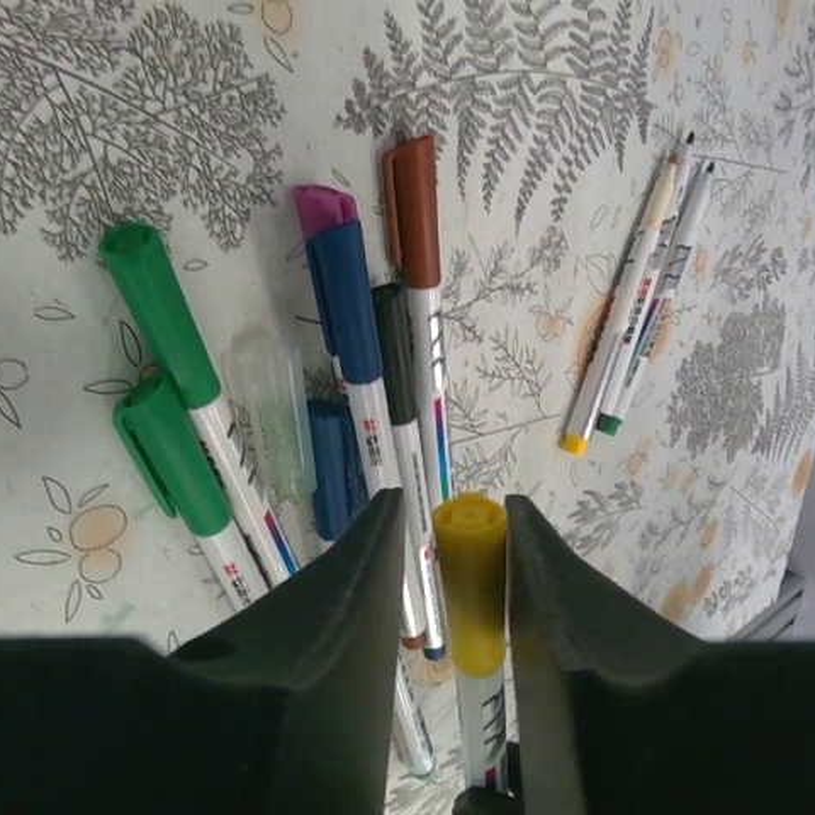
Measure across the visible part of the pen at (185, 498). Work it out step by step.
True span ~ 1.5 cm
Edge pixels: (164, 509), (217, 482)
Apparent span = sqrt((217 - 164)**2 + (509 - 482)**2) = 59 px
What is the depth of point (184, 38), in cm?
15.4
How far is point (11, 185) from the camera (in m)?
0.14
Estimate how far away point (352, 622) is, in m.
0.08
